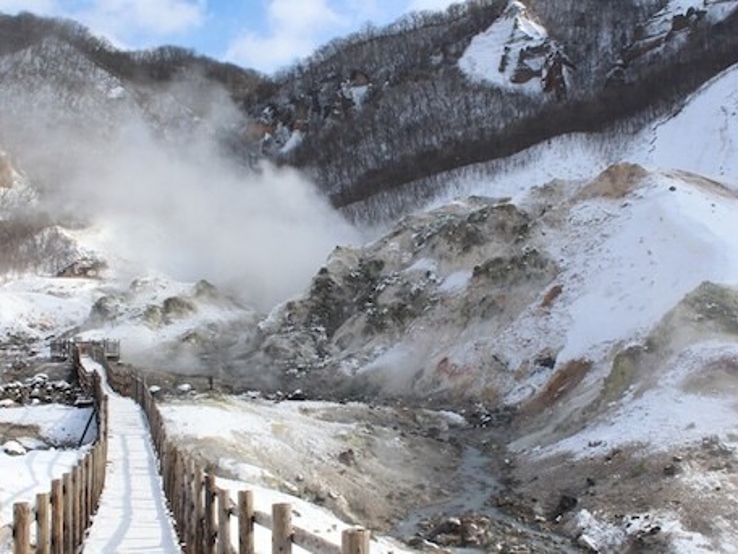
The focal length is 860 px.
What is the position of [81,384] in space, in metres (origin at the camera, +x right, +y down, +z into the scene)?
(-14.05, 5.27, 41.97)

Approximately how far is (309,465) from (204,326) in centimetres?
4866

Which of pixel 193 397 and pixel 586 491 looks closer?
pixel 586 491

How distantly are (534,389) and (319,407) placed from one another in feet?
30.8

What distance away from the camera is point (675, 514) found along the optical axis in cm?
2144

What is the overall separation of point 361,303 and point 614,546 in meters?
39.1

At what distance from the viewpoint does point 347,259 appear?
6723 cm

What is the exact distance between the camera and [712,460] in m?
23.8

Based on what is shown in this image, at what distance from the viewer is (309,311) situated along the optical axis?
62.6 metres

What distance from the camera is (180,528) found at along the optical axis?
46.4ft

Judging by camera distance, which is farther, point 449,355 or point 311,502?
point 449,355

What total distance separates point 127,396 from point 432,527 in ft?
56.2

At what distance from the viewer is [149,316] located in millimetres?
74155

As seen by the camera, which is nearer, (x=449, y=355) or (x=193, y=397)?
(x=193, y=397)

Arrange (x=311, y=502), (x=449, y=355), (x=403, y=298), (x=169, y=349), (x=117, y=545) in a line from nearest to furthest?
(x=117, y=545)
(x=311, y=502)
(x=449, y=355)
(x=403, y=298)
(x=169, y=349)

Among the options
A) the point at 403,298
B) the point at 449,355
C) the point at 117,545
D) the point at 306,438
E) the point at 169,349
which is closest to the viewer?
the point at 117,545

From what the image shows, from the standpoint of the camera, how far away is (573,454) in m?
27.8

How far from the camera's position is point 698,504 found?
21658 millimetres

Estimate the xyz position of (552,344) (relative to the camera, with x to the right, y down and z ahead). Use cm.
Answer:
(830, 304, 3929)

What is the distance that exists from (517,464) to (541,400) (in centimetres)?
593

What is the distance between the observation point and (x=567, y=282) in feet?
141

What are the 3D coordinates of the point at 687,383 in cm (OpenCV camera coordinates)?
(1037, 346, 2844)

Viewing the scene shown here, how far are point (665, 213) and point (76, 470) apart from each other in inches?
1378
